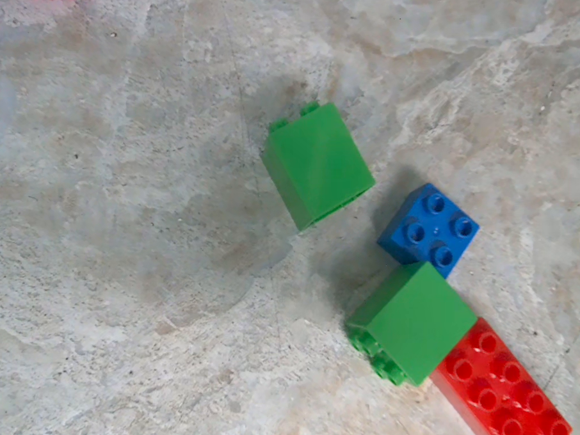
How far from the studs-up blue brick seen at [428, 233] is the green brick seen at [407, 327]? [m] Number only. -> 0.043
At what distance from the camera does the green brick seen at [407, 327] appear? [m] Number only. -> 0.178
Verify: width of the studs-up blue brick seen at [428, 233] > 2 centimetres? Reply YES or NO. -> YES
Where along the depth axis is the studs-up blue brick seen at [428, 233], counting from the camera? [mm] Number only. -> 196
